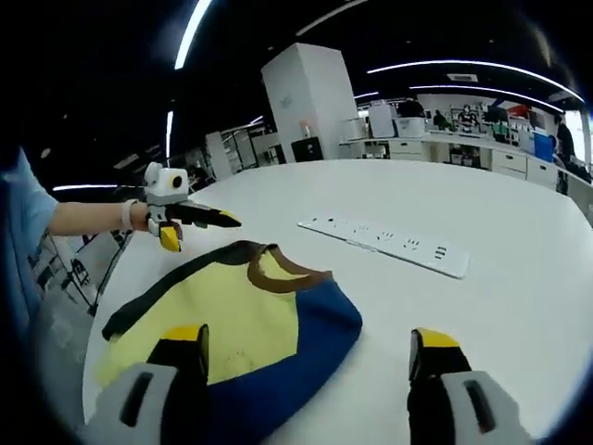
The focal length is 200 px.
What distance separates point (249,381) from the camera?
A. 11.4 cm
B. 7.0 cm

A. 11.4 cm

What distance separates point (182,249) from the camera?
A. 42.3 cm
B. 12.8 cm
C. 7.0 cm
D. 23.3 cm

A. 42.3 cm

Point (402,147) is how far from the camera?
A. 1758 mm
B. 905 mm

A. 1758 mm

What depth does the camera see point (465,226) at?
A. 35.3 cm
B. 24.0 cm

B. 24.0 cm

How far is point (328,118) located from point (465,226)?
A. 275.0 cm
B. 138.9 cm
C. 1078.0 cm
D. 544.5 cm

A. 275.0 cm

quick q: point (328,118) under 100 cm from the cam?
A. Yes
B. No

B. No

